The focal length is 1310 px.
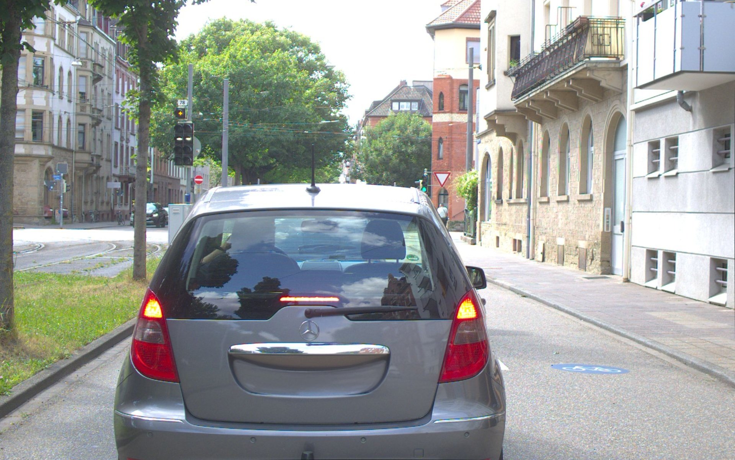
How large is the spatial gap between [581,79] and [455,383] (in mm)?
24949

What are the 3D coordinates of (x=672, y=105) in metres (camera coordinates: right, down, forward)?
(5.74, -2.22, 24.53)

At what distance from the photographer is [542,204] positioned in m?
39.0

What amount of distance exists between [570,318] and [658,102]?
7593 mm

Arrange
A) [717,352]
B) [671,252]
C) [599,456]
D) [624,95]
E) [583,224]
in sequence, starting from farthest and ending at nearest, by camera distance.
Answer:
[583,224], [624,95], [671,252], [717,352], [599,456]

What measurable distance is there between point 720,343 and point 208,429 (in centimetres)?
1078

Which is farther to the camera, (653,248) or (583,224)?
(583,224)

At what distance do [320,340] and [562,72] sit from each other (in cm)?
2699

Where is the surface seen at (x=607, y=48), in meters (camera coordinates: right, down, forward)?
(5.11, -3.70, 27.61)

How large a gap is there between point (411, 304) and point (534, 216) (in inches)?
1418

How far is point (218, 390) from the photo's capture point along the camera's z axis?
5.54 m

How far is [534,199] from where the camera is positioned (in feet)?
136

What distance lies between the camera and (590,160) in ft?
106

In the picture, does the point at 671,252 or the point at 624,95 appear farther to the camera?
the point at 624,95

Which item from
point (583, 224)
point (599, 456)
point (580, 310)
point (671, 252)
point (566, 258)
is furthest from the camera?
point (566, 258)

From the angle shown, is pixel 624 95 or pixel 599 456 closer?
pixel 599 456

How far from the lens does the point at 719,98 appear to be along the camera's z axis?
21.5m

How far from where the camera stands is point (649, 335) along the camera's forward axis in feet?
52.8

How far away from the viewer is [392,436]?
5527 mm

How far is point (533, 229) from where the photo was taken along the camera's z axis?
41303mm

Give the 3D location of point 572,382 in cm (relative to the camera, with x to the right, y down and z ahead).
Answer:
(185, 138, 1166)

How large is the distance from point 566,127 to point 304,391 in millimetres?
31218

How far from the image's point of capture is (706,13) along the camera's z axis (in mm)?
19121
